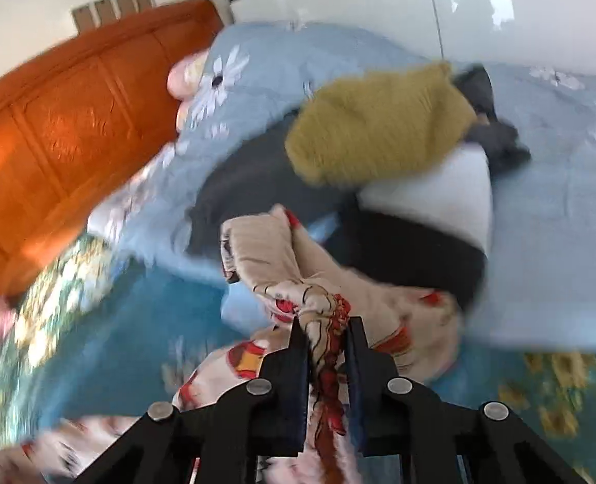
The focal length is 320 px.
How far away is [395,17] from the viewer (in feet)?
3.65

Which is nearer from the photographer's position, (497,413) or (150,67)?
(497,413)

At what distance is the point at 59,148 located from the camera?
0.76 meters

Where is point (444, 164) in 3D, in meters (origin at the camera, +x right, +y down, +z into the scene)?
(0.139, -0.074, 0.273)

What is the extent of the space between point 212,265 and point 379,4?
4.500 feet

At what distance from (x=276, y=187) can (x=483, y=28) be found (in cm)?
132.8

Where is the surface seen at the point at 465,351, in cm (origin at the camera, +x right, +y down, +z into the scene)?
(16.0, 10.7, 26.3)

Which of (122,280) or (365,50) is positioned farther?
(365,50)

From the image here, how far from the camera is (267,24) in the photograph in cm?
88.5

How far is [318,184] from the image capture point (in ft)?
0.98

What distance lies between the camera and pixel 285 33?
2.714ft

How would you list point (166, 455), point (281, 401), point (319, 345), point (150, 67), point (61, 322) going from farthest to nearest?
point (150, 67), point (61, 322), point (319, 345), point (281, 401), point (166, 455)

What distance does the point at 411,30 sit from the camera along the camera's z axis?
1.12 m

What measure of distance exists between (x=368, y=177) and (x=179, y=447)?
0.793ft

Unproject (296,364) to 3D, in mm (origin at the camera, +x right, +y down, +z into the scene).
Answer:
(-1, 37, 91)

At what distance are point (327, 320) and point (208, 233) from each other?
0.996 ft

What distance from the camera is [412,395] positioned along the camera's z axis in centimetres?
7.0

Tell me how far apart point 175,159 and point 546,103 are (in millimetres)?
951

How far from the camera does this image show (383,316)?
148 mm

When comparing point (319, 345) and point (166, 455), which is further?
point (319, 345)

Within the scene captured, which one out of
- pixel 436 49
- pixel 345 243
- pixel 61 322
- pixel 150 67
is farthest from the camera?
pixel 436 49

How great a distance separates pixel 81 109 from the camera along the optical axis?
800 millimetres

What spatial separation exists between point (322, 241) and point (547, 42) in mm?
1420
